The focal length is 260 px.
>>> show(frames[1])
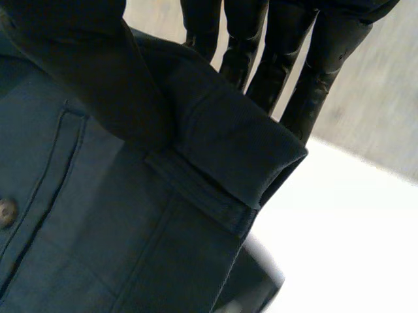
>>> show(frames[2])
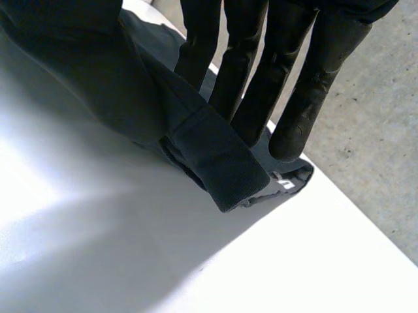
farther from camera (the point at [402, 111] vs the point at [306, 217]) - the point at [402, 111]
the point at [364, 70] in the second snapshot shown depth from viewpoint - 557 mm
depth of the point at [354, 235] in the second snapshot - 475 mm
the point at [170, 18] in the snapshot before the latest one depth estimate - 679 mm
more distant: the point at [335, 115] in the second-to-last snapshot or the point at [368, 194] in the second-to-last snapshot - the point at [335, 115] in the second-to-last snapshot
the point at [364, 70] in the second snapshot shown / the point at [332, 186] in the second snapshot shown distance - 265 mm
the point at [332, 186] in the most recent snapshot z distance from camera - 587 mm
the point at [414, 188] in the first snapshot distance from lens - 505 mm
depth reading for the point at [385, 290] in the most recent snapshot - 402 mm
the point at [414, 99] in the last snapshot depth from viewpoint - 514 mm
